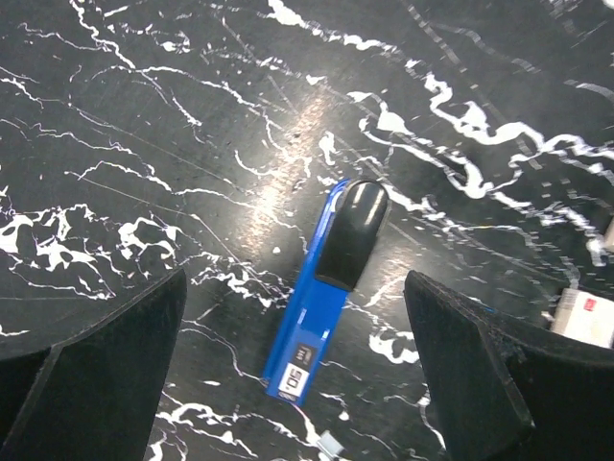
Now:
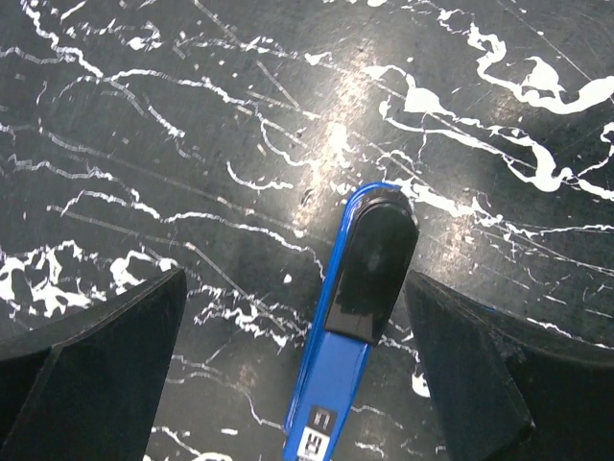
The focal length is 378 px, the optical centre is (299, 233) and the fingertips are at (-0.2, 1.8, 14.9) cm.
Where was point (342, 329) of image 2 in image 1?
[327, 279]
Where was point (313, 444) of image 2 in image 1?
[294, 378]
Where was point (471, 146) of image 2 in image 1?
[423, 159]
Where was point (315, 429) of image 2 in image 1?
[296, 365]
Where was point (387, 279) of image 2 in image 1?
[365, 238]
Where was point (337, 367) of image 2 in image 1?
[321, 309]
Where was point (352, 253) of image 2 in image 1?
[342, 216]
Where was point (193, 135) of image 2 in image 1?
[208, 126]
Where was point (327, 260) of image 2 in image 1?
[310, 237]
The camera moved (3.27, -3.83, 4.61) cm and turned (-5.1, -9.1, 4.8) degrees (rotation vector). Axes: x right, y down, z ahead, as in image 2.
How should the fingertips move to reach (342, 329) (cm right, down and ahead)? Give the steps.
In image 1: (327, 279)
Lens distortion: small
Corrected for the turn = (327, 279) rotated by (5.1, 9.1, -4.8) degrees = (391, 241)
Shift in y = 241 - 329 = -88 px
Pixels from centre = 241 - 233 = 8 px
Depth = (focal length * move down - pixels from centre * move ahead) / shift = (378 * (-3.83) - 8 * 4.61) / (-88) = (-1447.74 - 36.88) / (-88) = -1484.62 / (-88) = 16.9 cm
Right of the camera = (x - centre x) * depth / focal length = (342 - 299) * 16.9 / 378 = 1.9 cm
Down from the camera = (y - centre y) * depth / focal length = (329 - 233) * 16.9 / 378 = 4.3 cm
From the fingertips = (right, down, depth) - fingertips = (1.9, 4.3, 16.9) - (-0.2, 1.8, 14.9) = (2.1, 2.5, 2.0) cm
Between the fingers? no
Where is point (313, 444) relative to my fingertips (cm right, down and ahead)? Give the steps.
In image 1: (294, 378)
Lens distortion: small
Corrected for the turn = (294, 378) rotated by (5.1, 9.1, -4.8) degrees = (364, 340)
Shift in y = 340 - 444 = -104 px
Pixels from centre = 340 - 233 = 107 px
Depth = (focal length * move down - pixels from centre * move ahead) / shift = (378 * (-3.83) - 107 * 4.61) / (-104) = (-1447.74 - 493.27) / (-104) = -1941.01 / (-104) = 18.7 cm
Right of the camera = (x - centre x) * depth / focal length = (313 - 299) * 18.7 / 378 = 0.7 cm
Down from the camera = (y - centre y) * depth / focal length = (444 - 233) * 18.7 / 378 = 10.4 cm
From the fingertips = (right, down, depth) - fingertips = (0.7, 10.4, 18.7) - (-0.2, 1.8, 14.9) = (0.9, 8.6, 3.8) cm
Between the fingers? no
